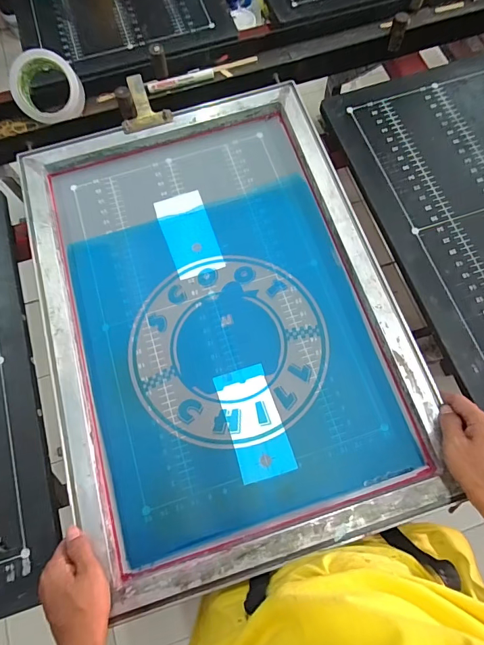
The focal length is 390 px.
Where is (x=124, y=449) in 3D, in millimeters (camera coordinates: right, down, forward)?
(-152, 164, 500)

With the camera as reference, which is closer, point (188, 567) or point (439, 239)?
point (188, 567)

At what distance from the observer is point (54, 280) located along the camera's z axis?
55.3cm

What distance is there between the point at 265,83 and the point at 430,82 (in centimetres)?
29.7

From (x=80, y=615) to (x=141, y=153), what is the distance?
62.8cm

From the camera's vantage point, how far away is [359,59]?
0.700 m

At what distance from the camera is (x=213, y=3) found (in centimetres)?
76.9

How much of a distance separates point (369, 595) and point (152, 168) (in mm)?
626

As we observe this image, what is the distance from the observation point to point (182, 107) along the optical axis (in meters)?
0.643

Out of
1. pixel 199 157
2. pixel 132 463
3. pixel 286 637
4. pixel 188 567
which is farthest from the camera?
pixel 199 157

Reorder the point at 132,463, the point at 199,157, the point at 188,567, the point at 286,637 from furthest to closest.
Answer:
the point at 199,157
the point at 132,463
the point at 188,567
the point at 286,637

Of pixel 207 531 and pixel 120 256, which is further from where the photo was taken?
pixel 120 256

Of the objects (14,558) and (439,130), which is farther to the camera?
(439,130)

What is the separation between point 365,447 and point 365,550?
0.416ft

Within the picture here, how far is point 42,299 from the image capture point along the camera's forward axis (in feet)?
1.797

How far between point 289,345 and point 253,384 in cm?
7.4

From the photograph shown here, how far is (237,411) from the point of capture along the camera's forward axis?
1.680 feet

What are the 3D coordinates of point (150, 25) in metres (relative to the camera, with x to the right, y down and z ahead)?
(-0.178, -0.578, 0.752)

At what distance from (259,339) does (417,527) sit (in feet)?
1.037

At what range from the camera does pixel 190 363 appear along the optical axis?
0.533 m

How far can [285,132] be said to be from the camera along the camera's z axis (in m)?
0.656

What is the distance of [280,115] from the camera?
658mm

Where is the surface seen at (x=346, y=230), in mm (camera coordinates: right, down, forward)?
(152, -134, 564)
